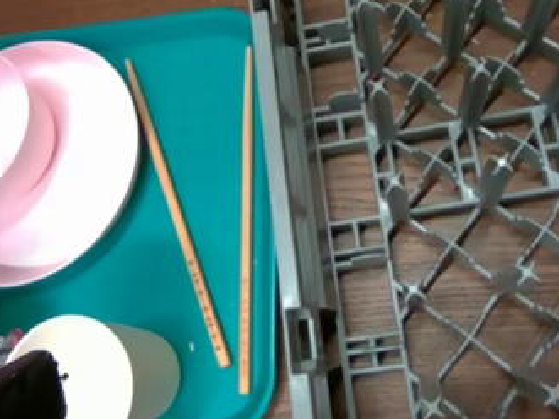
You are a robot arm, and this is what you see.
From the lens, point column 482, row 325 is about 321 millimeters away.
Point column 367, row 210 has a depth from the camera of 356 millimeters.
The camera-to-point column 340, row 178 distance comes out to 367 millimeters.
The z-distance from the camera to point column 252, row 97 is 396 millimeters.
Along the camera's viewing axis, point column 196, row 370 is 364 millimeters out.
